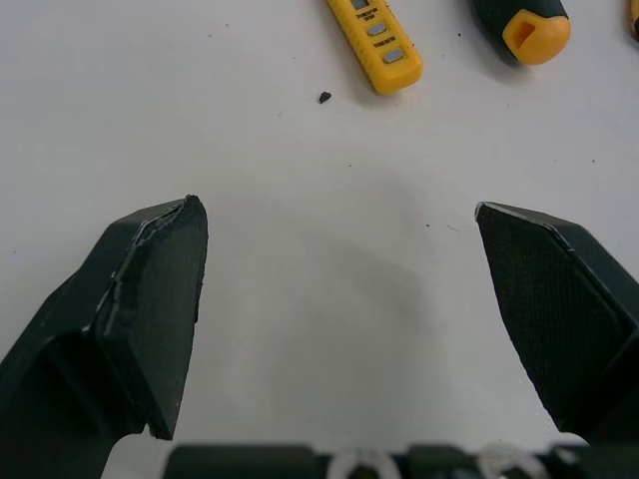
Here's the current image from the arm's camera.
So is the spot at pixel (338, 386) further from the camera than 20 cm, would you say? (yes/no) no
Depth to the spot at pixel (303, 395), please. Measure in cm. approx. 9 cm
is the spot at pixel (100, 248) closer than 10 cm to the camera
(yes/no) yes
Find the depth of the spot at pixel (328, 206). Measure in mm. approx. 122 mm
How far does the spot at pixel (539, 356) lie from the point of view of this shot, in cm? approx. 7 cm
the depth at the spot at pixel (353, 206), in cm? approx. 12 cm
